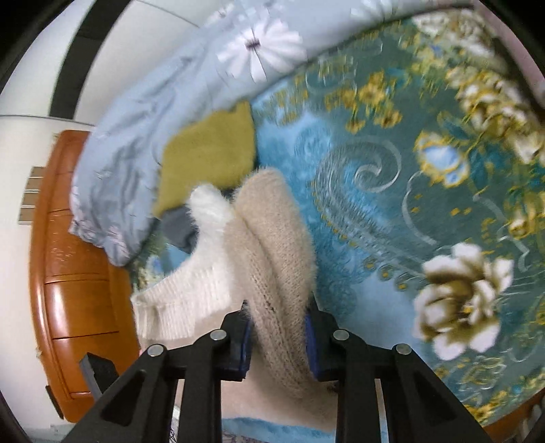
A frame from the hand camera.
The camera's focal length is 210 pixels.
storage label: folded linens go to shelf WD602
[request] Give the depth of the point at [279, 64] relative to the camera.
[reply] 32.9 cm.
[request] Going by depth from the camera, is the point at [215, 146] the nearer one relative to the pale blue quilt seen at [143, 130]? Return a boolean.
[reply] True
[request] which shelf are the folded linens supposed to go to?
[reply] they go to shelf WD602.
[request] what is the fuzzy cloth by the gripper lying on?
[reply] it's lying on the blue fabric with the flower pattern.
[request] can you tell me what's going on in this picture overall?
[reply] a black gripper is at a fuzzy beige and cream cloth lying on blue fabric with a flower and swirl pattern. there's a mustard yellow cloth nearby, and paler blue fabric with white flowers beyond it. a reddish brown wooden panel is off to the left.
